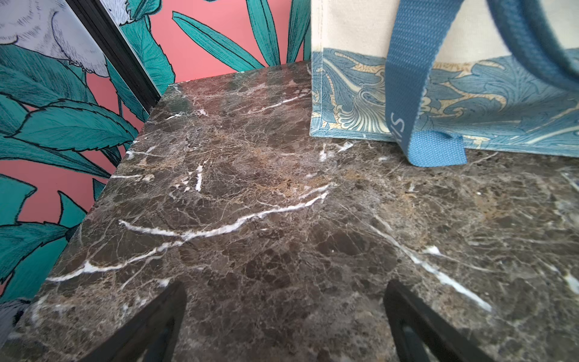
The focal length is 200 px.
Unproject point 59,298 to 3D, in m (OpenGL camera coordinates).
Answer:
(-0.200, -0.103, -0.180)

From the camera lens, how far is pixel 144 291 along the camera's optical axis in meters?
0.172

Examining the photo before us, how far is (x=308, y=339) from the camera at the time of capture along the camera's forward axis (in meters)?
0.136

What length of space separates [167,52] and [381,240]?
0.459 metres

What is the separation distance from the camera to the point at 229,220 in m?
0.201

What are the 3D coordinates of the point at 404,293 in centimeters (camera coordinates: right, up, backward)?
(4.8, -4.5, -8.1)

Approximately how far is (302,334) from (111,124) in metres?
0.422

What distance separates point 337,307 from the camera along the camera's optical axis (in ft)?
0.474

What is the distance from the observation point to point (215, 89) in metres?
0.373

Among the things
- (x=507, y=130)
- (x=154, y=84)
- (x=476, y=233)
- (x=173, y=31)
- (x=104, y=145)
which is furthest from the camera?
(x=154, y=84)

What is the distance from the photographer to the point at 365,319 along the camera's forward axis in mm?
138

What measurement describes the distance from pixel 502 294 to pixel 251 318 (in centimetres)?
17.1

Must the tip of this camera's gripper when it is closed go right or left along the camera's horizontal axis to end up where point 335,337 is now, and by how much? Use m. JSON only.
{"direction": "right", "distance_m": 0.034}

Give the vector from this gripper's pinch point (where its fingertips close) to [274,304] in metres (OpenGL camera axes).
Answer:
(-0.008, -0.040, -0.056)

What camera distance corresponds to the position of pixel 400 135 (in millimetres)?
190

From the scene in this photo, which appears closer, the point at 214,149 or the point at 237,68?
the point at 214,149

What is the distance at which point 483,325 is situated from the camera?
0.416ft

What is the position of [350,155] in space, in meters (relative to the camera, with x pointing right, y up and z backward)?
(0.074, 0.021, -0.228)

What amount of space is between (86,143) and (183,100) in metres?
0.154

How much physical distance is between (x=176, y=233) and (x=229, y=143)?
0.401ft

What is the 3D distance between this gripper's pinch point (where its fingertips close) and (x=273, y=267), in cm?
7.6

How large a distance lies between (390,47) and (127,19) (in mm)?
431

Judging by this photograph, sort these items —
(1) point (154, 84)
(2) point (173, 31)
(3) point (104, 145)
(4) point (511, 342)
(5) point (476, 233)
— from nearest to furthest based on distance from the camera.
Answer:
1. (4) point (511, 342)
2. (5) point (476, 233)
3. (3) point (104, 145)
4. (2) point (173, 31)
5. (1) point (154, 84)

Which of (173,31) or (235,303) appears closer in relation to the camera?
(235,303)

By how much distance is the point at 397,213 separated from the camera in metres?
0.178

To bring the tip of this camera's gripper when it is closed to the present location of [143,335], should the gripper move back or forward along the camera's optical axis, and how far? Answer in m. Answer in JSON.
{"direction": "back", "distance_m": 0.026}

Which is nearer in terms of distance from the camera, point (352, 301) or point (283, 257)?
point (352, 301)
